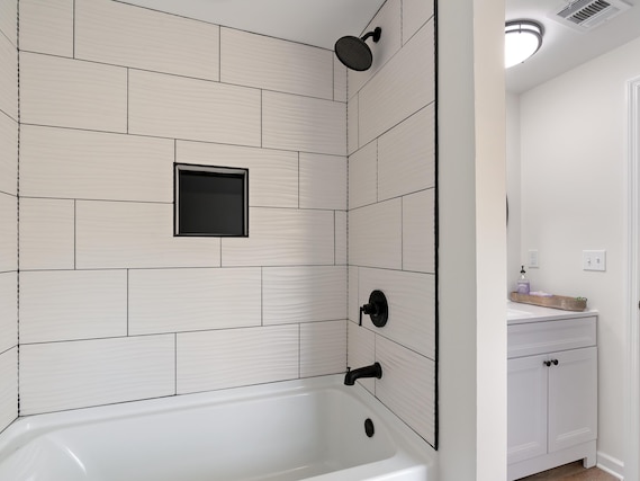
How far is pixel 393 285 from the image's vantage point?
1296mm

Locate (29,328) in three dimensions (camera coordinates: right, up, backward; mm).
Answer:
(-1072, -324, -1271)

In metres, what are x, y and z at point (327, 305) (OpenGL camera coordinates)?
(0.04, -0.32, -1.68)

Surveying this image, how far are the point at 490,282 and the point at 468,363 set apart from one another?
0.23 meters

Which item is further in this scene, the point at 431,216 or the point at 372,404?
the point at 372,404

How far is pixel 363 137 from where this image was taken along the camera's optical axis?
5.08 feet

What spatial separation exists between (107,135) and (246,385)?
47.3 inches

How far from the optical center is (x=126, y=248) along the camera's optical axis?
1.39 metres

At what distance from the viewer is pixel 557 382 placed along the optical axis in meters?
1.86

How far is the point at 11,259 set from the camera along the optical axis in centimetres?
122

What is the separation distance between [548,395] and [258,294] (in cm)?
164

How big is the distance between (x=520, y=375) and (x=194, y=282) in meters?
1.69

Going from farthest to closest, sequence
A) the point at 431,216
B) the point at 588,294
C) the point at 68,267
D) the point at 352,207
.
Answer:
the point at 588,294 > the point at 352,207 > the point at 68,267 > the point at 431,216

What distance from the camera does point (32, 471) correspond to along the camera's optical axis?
3.63 ft

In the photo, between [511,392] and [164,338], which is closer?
[164,338]

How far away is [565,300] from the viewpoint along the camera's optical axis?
6.71 feet

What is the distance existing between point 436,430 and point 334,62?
1.64 metres

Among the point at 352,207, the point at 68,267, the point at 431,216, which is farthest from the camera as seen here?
the point at 352,207

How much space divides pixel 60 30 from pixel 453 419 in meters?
1.93

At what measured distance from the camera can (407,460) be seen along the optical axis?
3.46 ft

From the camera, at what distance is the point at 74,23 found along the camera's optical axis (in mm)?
1331

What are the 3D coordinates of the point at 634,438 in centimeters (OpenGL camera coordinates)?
(165, -104, -179)

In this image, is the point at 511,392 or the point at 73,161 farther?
the point at 511,392
